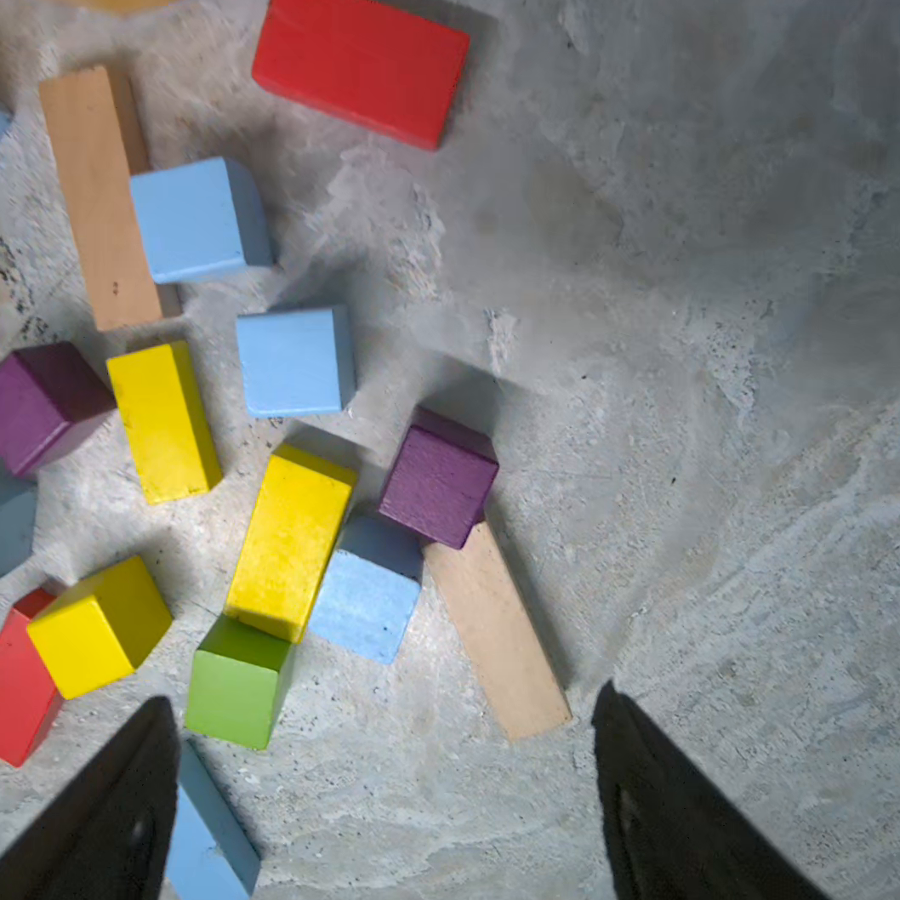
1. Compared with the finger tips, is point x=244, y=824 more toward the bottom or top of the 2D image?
Point x=244, y=824 is closer to the bottom edge than the finger tips.
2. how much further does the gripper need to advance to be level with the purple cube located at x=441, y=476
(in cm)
About 8.3 centimetres along the axis.
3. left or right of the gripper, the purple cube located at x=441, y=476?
My answer: right.
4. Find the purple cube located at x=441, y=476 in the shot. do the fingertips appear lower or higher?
In the shot, the fingertips appear lower than the purple cube located at x=441, y=476.
